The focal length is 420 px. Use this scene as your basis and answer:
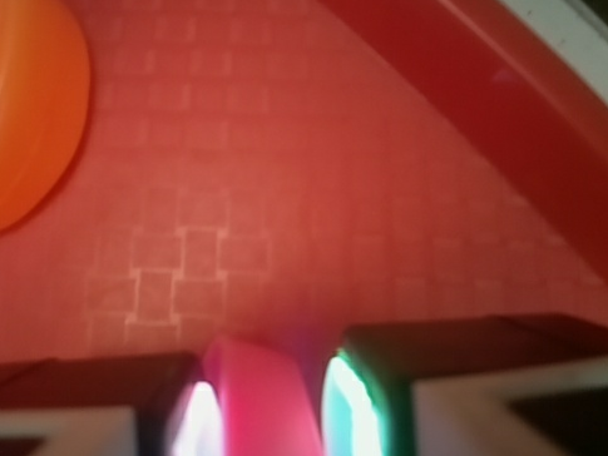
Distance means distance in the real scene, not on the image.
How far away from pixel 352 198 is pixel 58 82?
0.06m

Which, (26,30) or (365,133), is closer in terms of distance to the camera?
(26,30)

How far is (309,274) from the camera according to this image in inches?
3.27

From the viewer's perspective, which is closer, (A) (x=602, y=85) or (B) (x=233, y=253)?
(B) (x=233, y=253)

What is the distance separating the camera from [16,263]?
0.07 m

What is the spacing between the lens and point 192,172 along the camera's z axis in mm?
84

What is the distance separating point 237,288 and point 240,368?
15mm

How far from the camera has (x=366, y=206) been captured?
0.09 m

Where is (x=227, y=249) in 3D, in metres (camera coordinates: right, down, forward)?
(-0.015, 0.004, 0.082)

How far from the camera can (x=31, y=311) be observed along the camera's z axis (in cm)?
7.4

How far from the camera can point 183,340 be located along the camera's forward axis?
7.7 cm

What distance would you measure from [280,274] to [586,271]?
0.07 meters

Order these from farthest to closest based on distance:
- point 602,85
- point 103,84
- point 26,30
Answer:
point 602,85 → point 103,84 → point 26,30

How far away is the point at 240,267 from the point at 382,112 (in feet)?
0.15

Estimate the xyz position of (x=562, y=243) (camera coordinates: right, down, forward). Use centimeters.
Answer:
(5.7, 0.3, 9.3)

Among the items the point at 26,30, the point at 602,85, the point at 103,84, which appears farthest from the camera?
the point at 602,85

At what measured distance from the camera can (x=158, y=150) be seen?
8.4 centimetres

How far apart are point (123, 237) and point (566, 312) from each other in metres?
0.09

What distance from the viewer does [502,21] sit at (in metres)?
0.08

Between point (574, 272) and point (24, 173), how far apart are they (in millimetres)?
114

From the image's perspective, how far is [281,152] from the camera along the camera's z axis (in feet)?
0.29

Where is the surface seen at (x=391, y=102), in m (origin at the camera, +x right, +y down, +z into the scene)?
(0.020, -0.028, 0.094)
